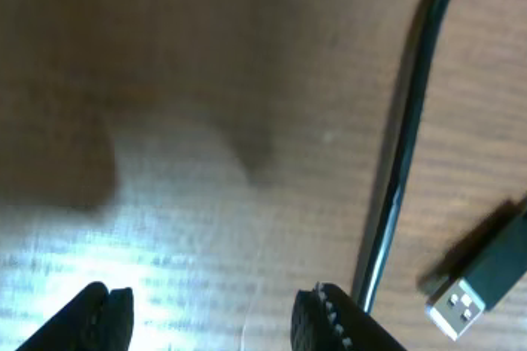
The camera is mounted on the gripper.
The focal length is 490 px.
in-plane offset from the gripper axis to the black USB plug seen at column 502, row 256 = right: 8.5cm / down: 2.0cm
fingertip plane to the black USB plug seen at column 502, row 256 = 4.1cm
